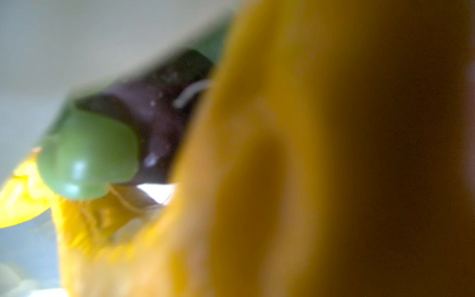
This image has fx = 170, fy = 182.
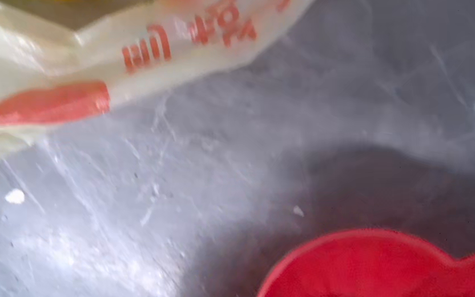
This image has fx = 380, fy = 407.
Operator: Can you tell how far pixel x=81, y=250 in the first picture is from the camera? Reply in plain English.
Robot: Estimated at 6.5 centimeters.
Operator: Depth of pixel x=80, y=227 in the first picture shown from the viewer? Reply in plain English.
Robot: Approximately 6.8 centimeters.
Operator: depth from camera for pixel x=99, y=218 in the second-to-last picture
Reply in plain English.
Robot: Estimated at 6.9 centimeters.
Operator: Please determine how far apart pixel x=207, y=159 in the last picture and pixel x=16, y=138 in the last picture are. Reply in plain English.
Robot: Approximately 10.8 centimeters.
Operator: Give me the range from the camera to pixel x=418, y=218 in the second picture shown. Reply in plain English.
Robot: 24.0 centimeters from the camera.
